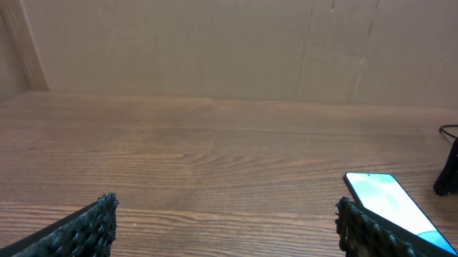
Query: Advance the TCP 0.4 metres along its approach direction: would it remain short of the phone at (379, 193)?
Result: No.
Query: Is the phone at (379, 193) located at the right of the gripper, in this picture?
Result: Yes.
